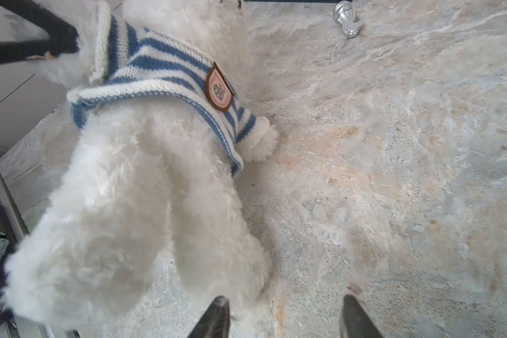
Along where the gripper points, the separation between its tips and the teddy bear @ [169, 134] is 0.105 m.
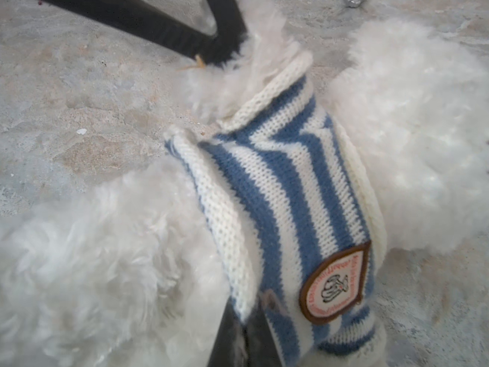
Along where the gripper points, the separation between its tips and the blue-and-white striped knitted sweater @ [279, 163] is 0.026 m.
